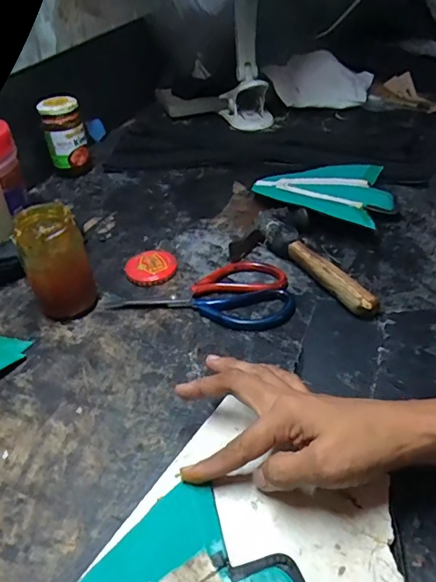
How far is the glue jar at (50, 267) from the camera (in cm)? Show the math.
Edge pixels: (35, 205), (74, 318)
Actual size ≈ 12.2 cm
Size in pixels = √((74 - 35)² + (318 - 205)²) = 120 px
Focal length ≈ 460 px
Depth = focal length · actual size / size in pixels = 460 · 12.2 / 120 = 46.8 cm
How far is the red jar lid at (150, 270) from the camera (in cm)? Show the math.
Edge pixels: (124, 272), (177, 261)
Actual size ≈ 6.3 cm
Size in pixels = √((177 - 124)² + (272 - 261)²) = 54 px
Depth = focal length · actual size / size in pixels = 460 · 6.3 / 54 = 53.7 cm
